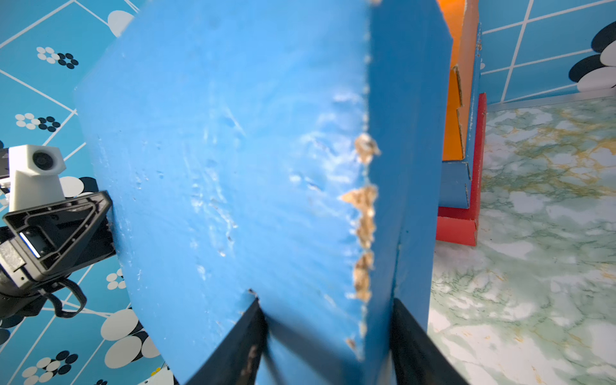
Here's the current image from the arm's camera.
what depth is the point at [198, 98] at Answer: About 7.5 cm.
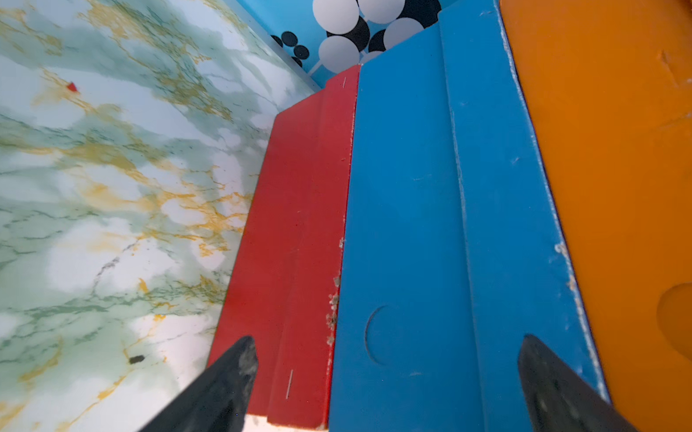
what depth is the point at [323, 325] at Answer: About 17.6 cm.
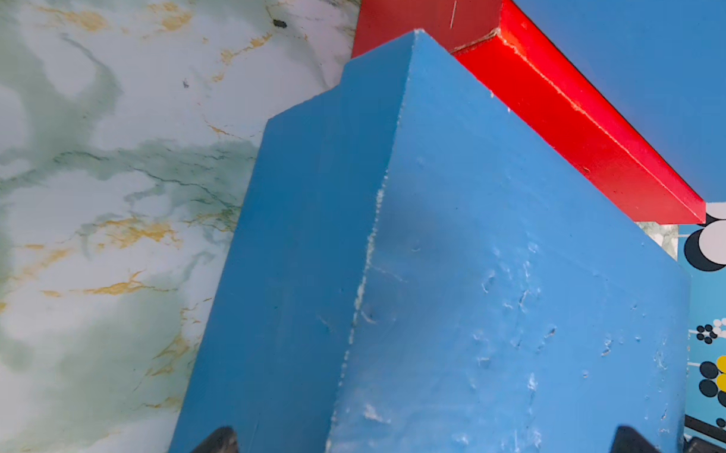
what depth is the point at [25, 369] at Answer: About 17.3 cm.
